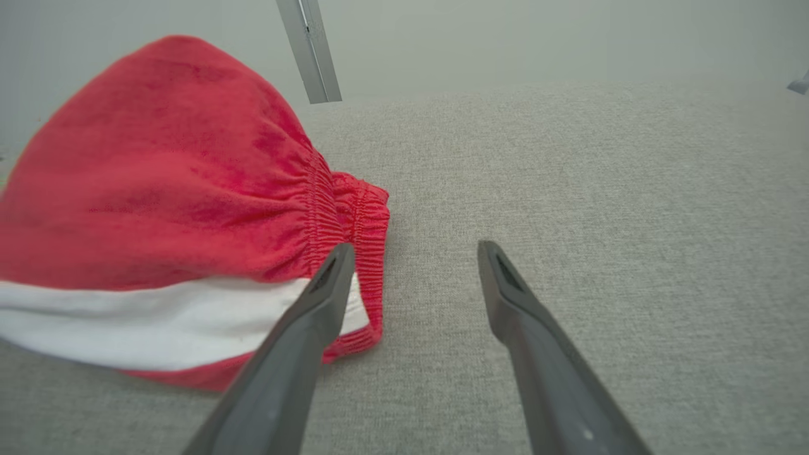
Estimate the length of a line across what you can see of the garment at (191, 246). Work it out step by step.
Physical size: about 13.1 cm
Edge pixels: (183, 384), (205, 42)
Size in pixels = sqrt((205 - 183)^2 + (384 - 42)^2) = 343 px
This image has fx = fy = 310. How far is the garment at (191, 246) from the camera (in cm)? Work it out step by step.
Distance from the camera = focal length * physical size / size in pixels = 310 * 13.1 / 343 = 11.8 cm
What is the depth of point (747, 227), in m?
0.158
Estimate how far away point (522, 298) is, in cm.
8.2
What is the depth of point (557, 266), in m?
0.153
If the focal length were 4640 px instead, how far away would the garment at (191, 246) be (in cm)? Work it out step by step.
Distance from the camera = focal length * physical size / size in pixels = 4640 * 13.1 / 343 = 177.2 cm
